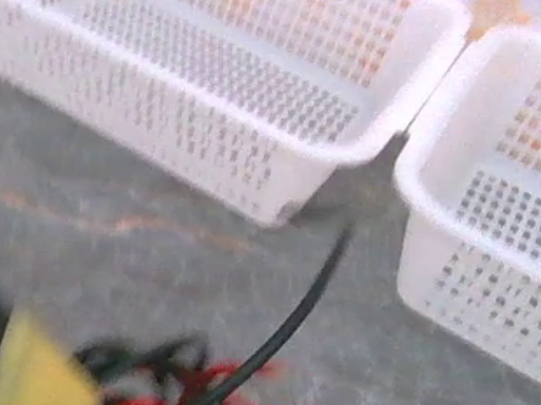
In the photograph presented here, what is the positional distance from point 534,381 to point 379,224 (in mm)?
140

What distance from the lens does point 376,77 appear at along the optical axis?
1.933 feet

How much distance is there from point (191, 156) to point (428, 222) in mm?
160

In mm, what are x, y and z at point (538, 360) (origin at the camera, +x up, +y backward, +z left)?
(-90, -408, -150)

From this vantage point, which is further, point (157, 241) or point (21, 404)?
point (157, 241)

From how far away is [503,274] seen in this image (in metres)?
0.361

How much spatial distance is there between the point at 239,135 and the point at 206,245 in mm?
85

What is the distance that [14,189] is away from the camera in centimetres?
43.2

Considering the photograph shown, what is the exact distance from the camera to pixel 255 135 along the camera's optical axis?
38.6 cm

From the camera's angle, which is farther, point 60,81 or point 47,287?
point 60,81

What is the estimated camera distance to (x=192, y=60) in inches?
22.77

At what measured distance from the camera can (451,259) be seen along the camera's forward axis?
0.377m

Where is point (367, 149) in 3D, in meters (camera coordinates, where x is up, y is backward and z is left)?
(0.029, -0.383, -0.051)

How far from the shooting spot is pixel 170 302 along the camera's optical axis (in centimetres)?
40.2

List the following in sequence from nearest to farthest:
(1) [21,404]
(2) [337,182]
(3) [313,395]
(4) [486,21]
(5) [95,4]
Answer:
(1) [21,404] → (3) [313,395] → (2) [337,182] → (4) [486,21] → (5) [95,4]

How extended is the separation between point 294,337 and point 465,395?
0.342ft

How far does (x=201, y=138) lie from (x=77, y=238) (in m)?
0.100

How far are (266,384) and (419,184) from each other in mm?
137

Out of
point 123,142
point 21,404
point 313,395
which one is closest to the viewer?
point 21,404

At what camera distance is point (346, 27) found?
1.926ft

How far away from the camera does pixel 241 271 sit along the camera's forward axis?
436 millimetres

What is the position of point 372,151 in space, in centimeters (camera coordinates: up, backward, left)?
(2.8, -38.5, -5.5)

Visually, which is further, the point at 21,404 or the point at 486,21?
the point at 486,21
